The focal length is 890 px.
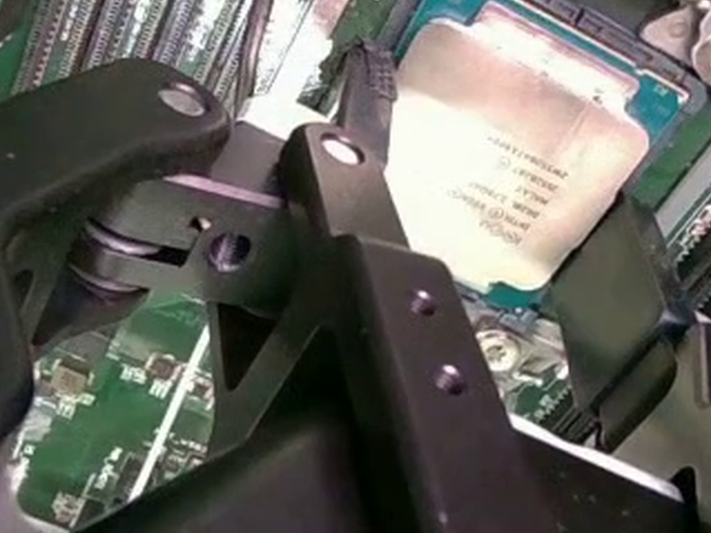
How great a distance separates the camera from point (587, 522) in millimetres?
84

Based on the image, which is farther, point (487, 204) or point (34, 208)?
point (487, 204)

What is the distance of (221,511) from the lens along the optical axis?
0.223 ft

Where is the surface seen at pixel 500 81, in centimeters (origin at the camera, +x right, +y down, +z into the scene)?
(2.3, -2.9, 13.8)

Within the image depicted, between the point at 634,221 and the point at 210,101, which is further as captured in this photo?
the point at 634,221

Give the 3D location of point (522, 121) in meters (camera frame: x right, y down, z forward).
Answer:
(0.027, -0.024, 0.142)

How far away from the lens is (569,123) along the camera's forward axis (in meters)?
0.141

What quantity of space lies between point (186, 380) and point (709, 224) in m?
0.113

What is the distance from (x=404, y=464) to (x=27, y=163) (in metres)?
0.047

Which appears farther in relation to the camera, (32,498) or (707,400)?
(32,498)

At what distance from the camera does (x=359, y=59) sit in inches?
5.35

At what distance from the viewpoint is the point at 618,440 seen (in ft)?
0.397

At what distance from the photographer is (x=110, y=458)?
0.694ft

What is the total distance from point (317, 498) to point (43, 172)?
4.2 centimetres

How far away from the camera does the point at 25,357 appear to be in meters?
0.071

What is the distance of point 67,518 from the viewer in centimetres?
22.5
